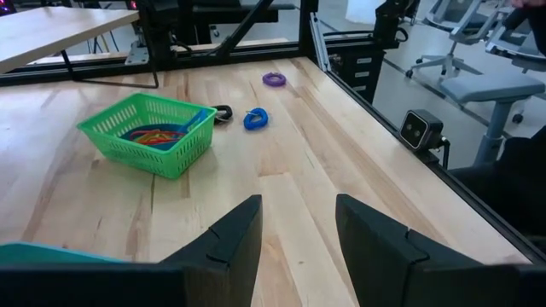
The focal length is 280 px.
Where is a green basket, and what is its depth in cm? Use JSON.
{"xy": [145, 109], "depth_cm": 44.0}
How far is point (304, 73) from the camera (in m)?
0.643
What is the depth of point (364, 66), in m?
0.785
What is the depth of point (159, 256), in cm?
27.1
